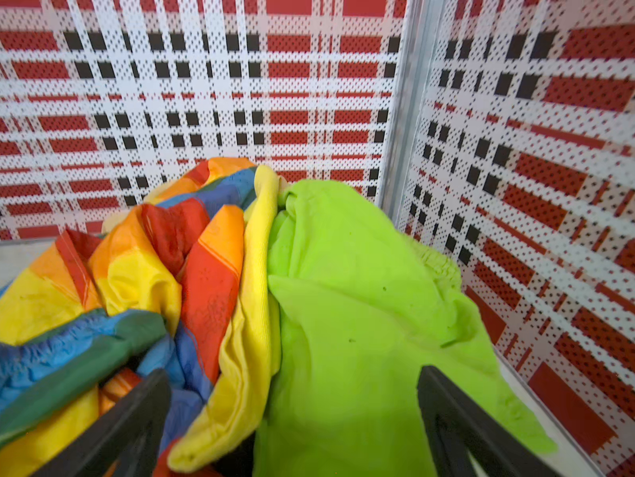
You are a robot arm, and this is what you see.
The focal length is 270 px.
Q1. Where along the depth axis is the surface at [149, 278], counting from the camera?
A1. It's about 184 millimeters away.

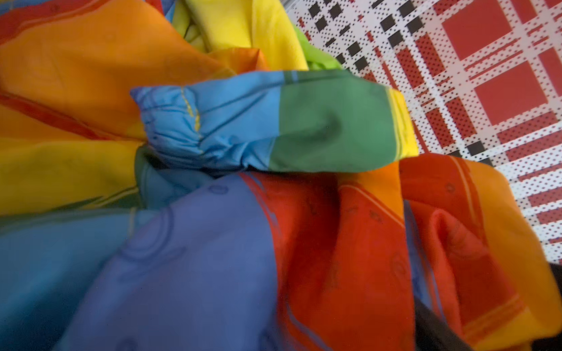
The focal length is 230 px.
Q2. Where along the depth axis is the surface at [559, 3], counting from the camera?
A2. It's about 289 millimeters away.

